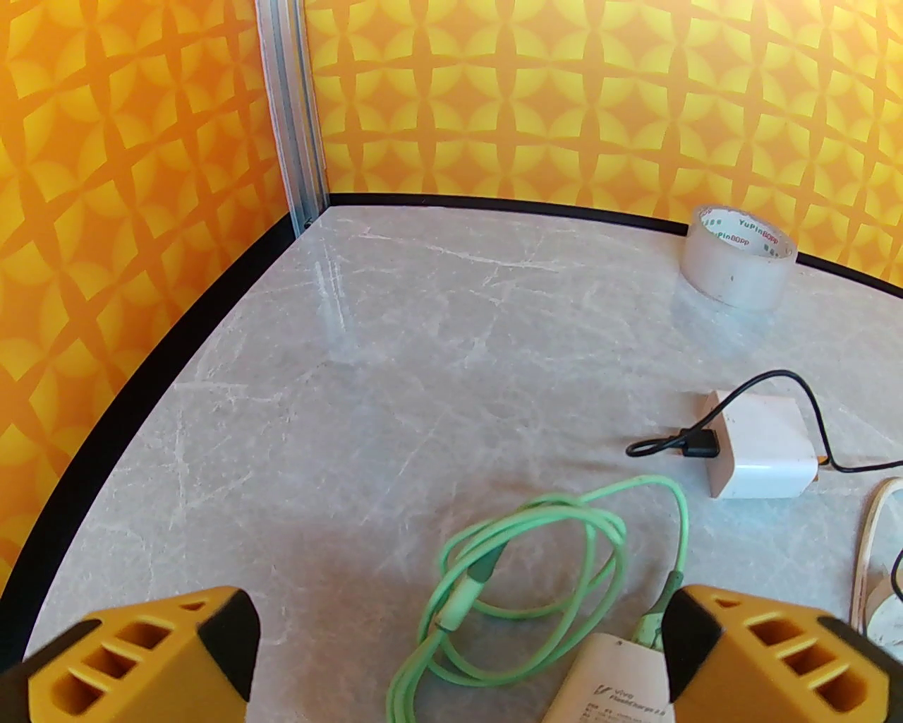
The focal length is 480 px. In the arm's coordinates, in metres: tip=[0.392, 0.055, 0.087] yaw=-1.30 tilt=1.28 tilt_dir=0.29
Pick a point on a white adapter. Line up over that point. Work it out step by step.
White adapter: at (765, 445)
Spot straight below the gripper: (438, 664)
Offset right in the picture ≈ 0.150 m
Offset up in the picture ≈ 0.066 m
Picture right, in the arm's axes = (cos(yaw), sin(yaw)) = (cos(-1.30), sin(-1.30)) = (0.267, -0.964)
Picture up, in the arm's axes = (-sin(yaw), cos(yaw)) = (0.964, 0.267)
Move = offset right × picture right + offset up × picture up = 0.150 × (0.267, -0.964) + 0.066 × (0.964, 0.267) = (0.104, -0.127) m
New position = tip + move = (0.392, 0.055) + (0.104, -0.127) = (0.496, -0.072) m
Distance to move = √(0.104² + (-0.127)²) = 0.164 m
Lined up already (within 0.02 m)? 0.164 ≥ 0.02, so no
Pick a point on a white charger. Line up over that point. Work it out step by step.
White charger: at (614, 678)
Spot straight below the gripper: (438, 664)
Offset right in the picture ≈ 0.057 m
Offset up in the picture ≈ -0.017 m
Picture right, in the arm's axes = (cos(yaw), sin(yaw)) = (cos(-1.30), sin(-1.30)) = (0.267, -0.964)
Picture up, in the arm's axes = (-sin(yaw), cos(yaw)) = (0.964, 0.267)
Move = offset right × picture right + offset up × picture up = 0.057 × (0.267, -0.964) + (-0.017) × (0.964, 0.267) = (-0.001, -0.059) m
New position = tip + move = (0.392, 0.055) + (-0.001, -0.059) = (0.391, -0.004) m
Distance to move = √((-0.001)² + (-0.059)²) = 0.059 m
Lined up already (within 0.02 m)? 0.059 ≥ 0.02, so no
